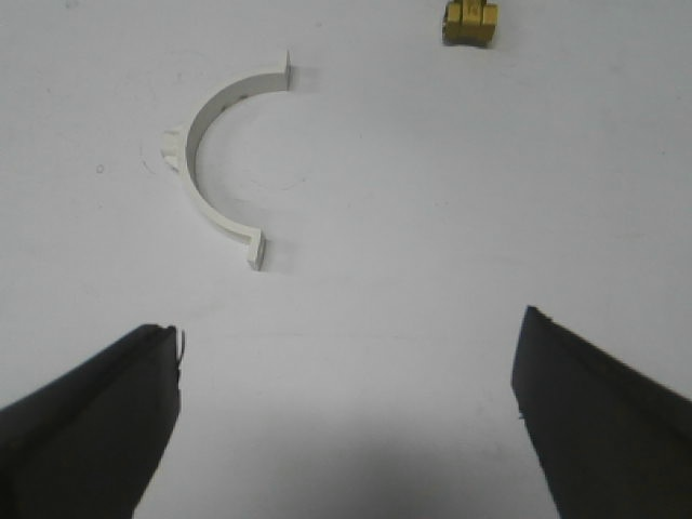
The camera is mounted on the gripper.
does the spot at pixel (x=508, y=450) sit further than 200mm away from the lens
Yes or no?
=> yes
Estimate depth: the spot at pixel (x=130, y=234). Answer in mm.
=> 331
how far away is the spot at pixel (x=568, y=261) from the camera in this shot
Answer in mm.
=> 327
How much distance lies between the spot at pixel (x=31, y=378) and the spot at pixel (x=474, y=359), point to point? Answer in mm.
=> 251
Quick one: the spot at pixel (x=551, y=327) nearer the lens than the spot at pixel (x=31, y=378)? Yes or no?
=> yes
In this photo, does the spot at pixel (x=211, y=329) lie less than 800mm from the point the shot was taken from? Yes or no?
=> yes
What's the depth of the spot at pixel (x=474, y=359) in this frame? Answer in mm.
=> 308
